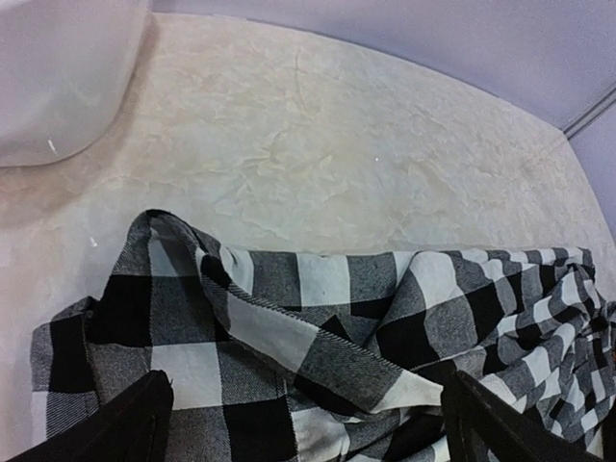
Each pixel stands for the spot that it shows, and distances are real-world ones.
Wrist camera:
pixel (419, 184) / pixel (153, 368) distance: 27cm
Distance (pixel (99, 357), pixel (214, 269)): 8cm
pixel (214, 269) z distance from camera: 13cm
